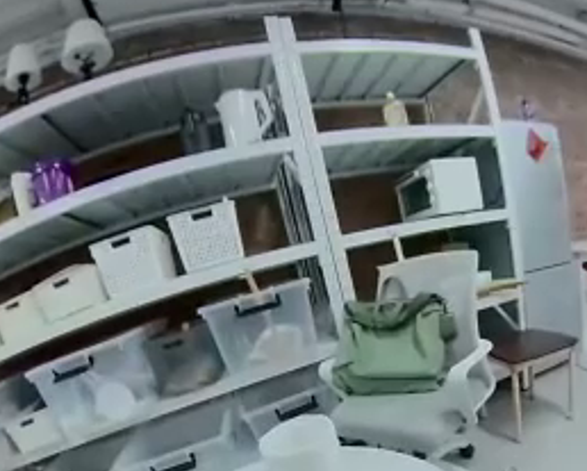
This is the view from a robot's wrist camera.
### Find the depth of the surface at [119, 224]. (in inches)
73.7

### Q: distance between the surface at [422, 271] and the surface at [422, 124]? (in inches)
51.7

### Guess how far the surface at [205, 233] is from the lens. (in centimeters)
135.3

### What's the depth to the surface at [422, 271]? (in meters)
1.272

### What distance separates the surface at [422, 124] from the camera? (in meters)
2.213

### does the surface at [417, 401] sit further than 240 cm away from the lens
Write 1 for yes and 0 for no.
0

